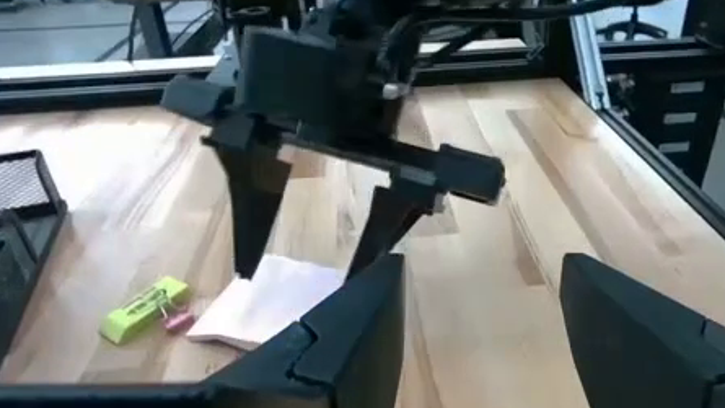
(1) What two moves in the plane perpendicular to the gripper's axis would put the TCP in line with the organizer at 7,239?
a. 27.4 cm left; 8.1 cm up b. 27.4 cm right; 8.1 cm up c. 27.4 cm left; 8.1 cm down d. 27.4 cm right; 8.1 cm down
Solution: c.
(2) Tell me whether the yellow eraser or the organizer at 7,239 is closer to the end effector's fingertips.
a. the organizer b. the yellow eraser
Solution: b.
